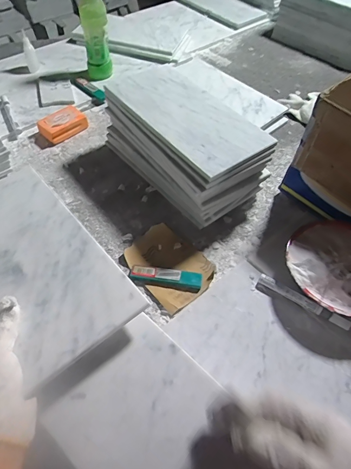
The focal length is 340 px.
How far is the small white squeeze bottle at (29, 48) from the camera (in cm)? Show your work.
Opposite edges: (21, 29), (36, 72)
Actual size ≈ 11.5 cm
Apparent size = sqrt((36 - 21)^2 + (72 - 29)^2) = 46 px
Distance = focal length * actual size / apparent size = 340 * 11.5 / 46 = 85.0 cm
